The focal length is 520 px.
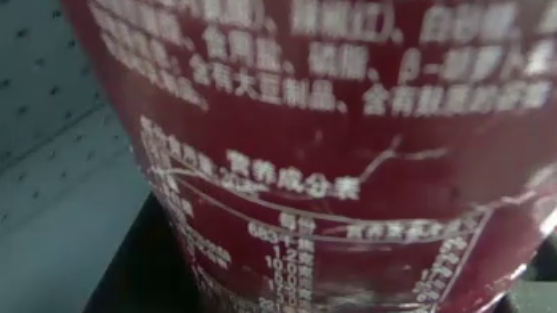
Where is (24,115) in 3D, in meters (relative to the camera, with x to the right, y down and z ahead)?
(-0.169, -0.027, 0.353)

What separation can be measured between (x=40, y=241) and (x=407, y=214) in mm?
392

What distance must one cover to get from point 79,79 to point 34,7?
6.4cm

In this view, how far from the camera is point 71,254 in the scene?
0.380 metres

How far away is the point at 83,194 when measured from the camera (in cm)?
41.0

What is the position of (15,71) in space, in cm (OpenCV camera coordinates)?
(-16.4, -5.3, 32.9)

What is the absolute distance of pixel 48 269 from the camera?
1.226ft

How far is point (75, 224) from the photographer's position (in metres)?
0.394

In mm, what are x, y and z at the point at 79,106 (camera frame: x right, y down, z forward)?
(-144, -36, 381)

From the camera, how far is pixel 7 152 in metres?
0.358

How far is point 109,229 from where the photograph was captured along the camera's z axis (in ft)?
1.279

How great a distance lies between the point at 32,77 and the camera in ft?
1.121

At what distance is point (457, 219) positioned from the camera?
0.048 meters

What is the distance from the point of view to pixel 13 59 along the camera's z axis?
325 mm
